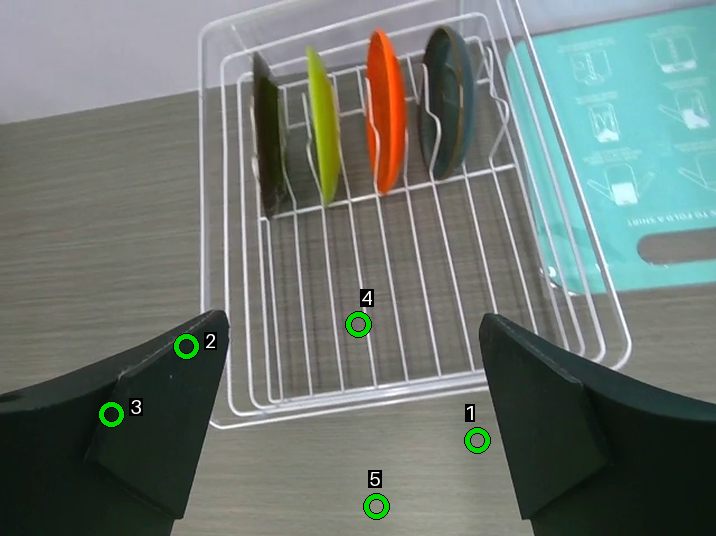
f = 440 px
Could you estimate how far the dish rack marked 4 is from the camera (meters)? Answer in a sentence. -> In this image, the depth of the dish rack marked 4 is roughly 0.441 m.
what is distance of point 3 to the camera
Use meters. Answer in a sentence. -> The distance from the camera to point 3 comes out to 0.080 m.
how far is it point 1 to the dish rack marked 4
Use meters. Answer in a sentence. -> As the crow flies, point 1 to the dish rack marked 4 is 0.154 m.
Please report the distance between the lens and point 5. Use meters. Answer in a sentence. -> The distance between the lens and point 5 is 0.388 m.
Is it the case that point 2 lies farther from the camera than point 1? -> No.
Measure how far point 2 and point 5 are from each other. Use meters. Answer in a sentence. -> The estimated distance from point 5 to point 2 is 0.341 m.
